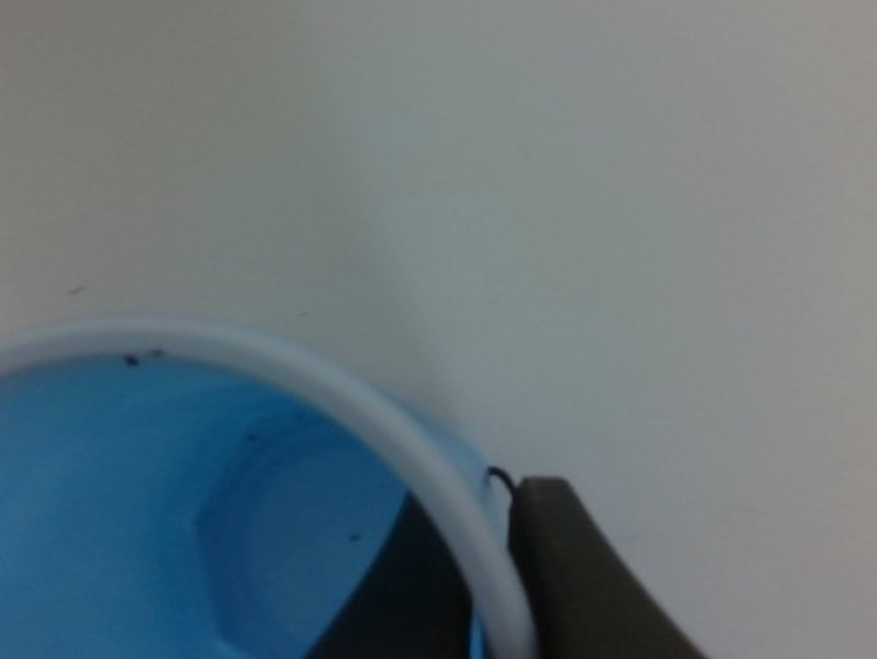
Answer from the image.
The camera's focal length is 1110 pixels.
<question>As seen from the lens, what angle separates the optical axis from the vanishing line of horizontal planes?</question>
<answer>approximately 86°</answer>
